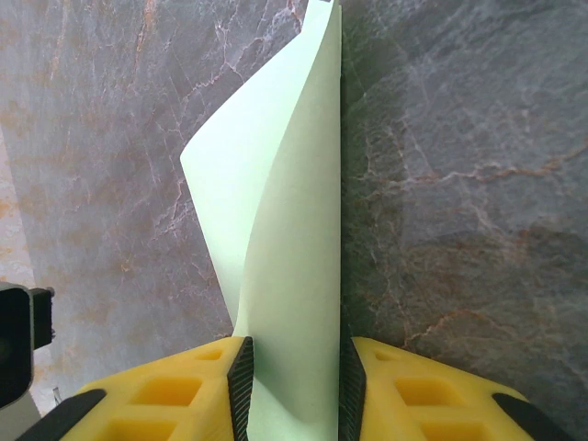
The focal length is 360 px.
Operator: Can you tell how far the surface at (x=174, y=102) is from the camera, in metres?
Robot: 0.142 metres
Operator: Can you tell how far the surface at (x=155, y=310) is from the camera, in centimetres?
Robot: 19.6 centimetres
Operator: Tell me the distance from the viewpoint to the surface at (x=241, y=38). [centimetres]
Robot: 10.7 centimetres
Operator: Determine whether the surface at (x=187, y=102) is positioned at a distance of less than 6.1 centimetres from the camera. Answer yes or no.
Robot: no
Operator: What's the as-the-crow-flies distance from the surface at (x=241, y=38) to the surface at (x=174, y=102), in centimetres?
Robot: 4.8 centimetres
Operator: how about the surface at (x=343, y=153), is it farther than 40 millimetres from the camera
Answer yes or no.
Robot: yes
